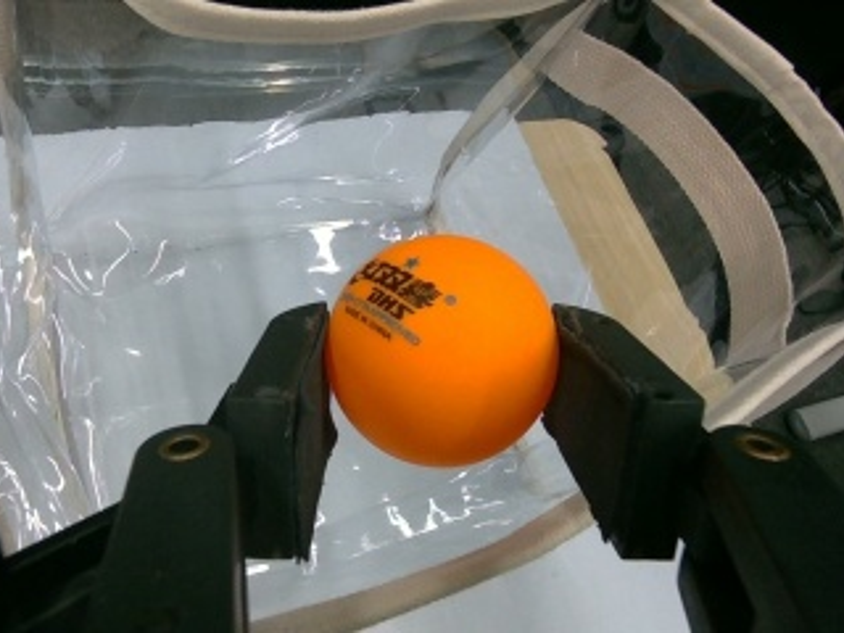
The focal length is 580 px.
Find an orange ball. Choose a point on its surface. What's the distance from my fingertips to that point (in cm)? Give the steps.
Where the fingertips would meet: at (437, 348), depth ≈ 11.2 cm
Orange ball: at (441, 336), depth ≈ 7.0 cm
Ahead = object depth − fingertip depth = 7.0 − 11.2 = -4.2 cm
Right of the fingertips ≈ -0.3 cm
Down from the fingertips ≈ -0.4 cm
Straight-line distance = √(ahead² + right² + down²) = √((-4.2)² + (-0.3)² + (-0.4)²) = 4.2 cm
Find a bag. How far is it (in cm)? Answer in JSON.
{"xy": [143, 167], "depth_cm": 34.2}
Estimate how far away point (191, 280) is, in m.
0.33
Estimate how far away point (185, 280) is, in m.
0.33
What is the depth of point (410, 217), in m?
0.39
